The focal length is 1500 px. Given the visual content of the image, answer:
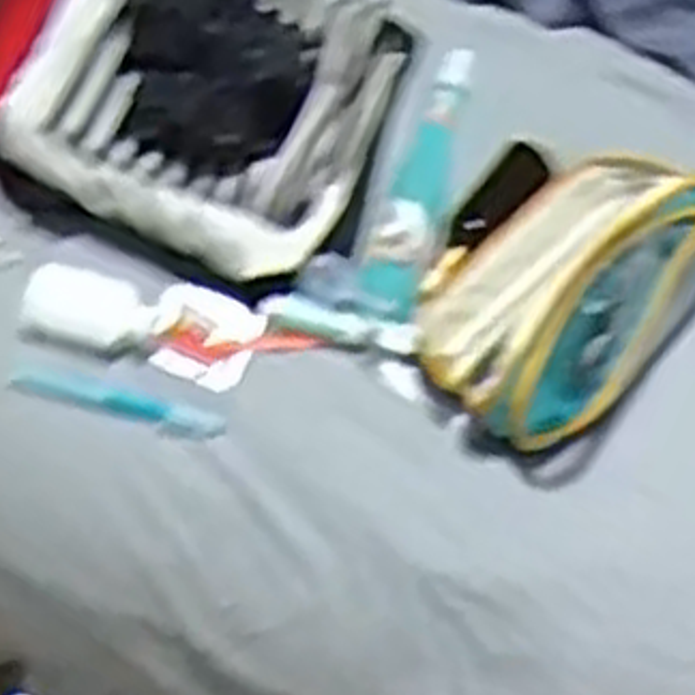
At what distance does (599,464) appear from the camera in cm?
102.2

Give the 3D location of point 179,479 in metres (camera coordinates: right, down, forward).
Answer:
(-0.114, 0.090, 1.010)

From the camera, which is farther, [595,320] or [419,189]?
[419,189]

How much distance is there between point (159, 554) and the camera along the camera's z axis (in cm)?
101.1

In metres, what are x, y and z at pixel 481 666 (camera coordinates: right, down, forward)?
(0.089, 0.210, 0.981)

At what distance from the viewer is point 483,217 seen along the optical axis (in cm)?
109.9

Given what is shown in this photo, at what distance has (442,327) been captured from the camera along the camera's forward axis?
105.3 cm

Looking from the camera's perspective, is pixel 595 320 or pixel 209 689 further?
pixel 209 689

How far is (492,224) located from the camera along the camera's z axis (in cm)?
109.8

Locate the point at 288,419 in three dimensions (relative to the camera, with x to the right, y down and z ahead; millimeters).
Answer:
(-41, 50, 1027)

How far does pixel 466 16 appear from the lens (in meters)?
1.19

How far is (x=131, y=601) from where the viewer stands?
1.03m

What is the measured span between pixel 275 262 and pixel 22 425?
0.683 ft

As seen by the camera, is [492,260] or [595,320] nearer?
[595,320]

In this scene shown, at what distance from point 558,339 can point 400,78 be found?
313 millimetres

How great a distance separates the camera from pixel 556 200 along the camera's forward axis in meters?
1.09

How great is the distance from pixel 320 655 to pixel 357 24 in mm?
451

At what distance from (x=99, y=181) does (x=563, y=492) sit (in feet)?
1.25

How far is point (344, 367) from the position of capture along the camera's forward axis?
104.6cm

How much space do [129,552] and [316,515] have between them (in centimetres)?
13.2

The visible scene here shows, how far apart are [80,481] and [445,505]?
25.0 centimetres
